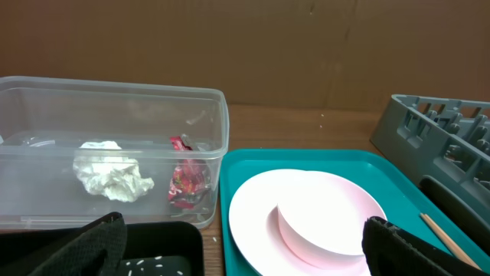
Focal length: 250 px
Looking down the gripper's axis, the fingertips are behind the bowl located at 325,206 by one hundred seventy-seven millimetres.
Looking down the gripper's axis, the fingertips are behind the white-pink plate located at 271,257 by one hundred five millimetres.
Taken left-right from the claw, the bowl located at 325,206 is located one hundred three millimetres right.
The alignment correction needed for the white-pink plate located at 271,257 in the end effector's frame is twenty-seven millimetres right and one hundred fifty-one millimetres down.
